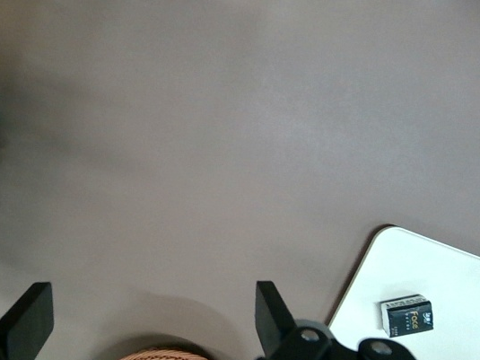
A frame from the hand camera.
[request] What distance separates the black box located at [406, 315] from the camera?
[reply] It's roughly 520 mm from the lens.
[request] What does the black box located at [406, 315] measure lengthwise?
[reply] Approximately 76 mm.
